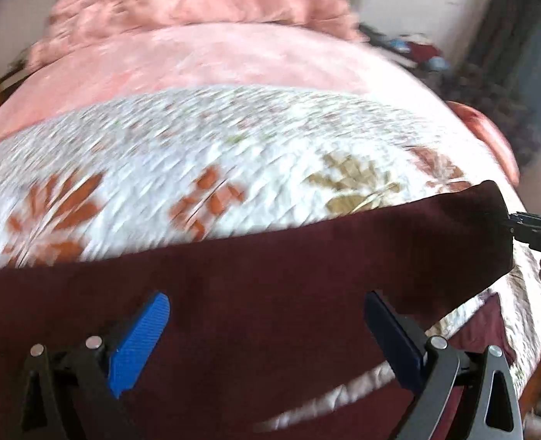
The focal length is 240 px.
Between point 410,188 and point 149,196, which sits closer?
point 149,196

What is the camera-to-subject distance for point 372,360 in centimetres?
16.1

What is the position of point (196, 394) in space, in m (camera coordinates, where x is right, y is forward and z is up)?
(-0.052, 0.128, -0.122)

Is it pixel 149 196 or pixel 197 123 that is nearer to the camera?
pixel 149 196

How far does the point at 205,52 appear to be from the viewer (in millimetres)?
463

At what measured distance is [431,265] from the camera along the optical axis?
0.22m

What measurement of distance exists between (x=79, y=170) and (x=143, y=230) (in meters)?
0.13

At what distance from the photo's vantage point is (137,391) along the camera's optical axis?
118mm

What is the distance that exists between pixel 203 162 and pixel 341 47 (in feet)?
2.99

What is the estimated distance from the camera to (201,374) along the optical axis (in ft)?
0.45

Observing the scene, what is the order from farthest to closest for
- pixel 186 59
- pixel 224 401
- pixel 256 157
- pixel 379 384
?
pixel 186 59, pixel 256 157, pixel 379 384, pixel 224 401

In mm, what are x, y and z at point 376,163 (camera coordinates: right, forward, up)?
(150, 310, 81)

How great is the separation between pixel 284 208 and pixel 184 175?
107 millimetres

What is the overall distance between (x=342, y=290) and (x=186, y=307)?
0.418 ft

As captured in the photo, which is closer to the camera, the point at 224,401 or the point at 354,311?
the point at 224,401

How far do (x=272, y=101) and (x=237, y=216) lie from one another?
9.05 inches

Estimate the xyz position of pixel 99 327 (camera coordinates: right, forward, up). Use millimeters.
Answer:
(-131, 133, -81)

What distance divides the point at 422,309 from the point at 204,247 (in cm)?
22.1

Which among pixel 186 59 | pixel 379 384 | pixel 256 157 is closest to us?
pixel 379 384

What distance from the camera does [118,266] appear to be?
164 mm

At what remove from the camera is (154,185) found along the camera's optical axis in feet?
0.71

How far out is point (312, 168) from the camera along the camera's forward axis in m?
0.27

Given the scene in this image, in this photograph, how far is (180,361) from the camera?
0.14 meters
